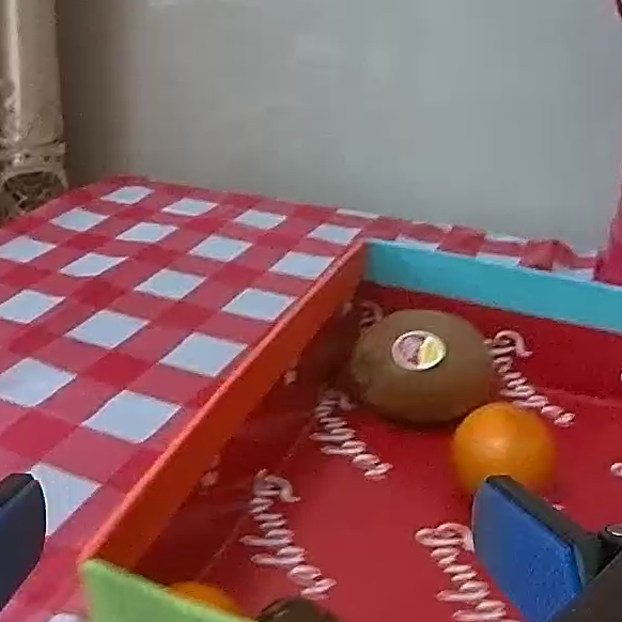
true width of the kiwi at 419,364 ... 59 mm
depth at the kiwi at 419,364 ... 315 mm
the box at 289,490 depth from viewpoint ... 296 mm
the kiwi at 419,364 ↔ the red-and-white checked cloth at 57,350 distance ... 182 mm
